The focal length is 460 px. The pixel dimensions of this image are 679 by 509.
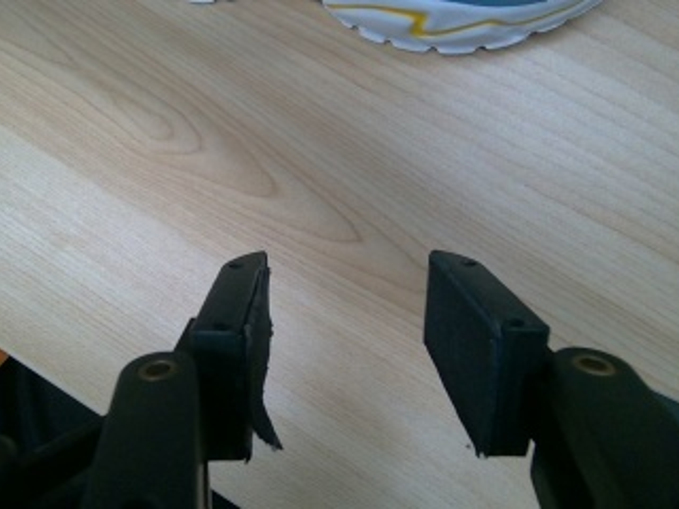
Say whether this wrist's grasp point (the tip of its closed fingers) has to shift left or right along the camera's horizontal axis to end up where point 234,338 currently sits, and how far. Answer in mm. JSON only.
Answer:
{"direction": "left", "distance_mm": 18}

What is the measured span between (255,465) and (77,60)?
18.8 cm

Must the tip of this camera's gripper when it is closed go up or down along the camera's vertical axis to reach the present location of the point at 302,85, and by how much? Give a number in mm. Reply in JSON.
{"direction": "up", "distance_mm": 77}

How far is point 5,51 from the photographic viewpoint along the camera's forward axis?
0.191 m

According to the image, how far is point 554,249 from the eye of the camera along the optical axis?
0.623 feet

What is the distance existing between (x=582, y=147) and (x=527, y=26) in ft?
0.172

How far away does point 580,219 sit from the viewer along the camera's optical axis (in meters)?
0.190

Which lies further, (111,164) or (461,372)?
(111,164)

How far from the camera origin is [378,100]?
7.52 inches

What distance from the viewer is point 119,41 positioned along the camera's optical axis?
0.628 ft

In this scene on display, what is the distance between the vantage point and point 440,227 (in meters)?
0.190

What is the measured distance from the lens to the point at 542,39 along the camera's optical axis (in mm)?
191

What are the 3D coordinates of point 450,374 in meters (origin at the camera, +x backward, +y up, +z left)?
(-0.092, -0.023, -0.022)

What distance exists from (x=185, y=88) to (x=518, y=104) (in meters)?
0.138

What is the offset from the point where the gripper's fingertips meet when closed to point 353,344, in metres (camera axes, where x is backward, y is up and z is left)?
(-0.076, -0.030, -0.004)

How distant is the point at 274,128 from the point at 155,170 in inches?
2.10

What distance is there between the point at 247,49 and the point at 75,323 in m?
0.137

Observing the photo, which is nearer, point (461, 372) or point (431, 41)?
point (461, 372)

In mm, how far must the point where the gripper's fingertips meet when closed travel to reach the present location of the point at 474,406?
43

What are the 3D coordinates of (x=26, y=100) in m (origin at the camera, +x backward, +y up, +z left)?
(-0.191, 0.067, 0.136)

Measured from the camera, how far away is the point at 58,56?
0.627 feet

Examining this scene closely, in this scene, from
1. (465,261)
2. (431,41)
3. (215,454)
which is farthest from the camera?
(431,41)

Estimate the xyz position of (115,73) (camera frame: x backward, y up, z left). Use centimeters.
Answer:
(-19.1, 7.8, 9.6)

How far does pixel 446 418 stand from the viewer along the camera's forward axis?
0.618ft

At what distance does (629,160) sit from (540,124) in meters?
0.038

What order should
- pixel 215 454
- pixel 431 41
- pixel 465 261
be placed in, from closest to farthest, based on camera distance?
pixel 215 454, pixel 465 261, pixel 431 41

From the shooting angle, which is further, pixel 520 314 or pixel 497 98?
pixel 497 98
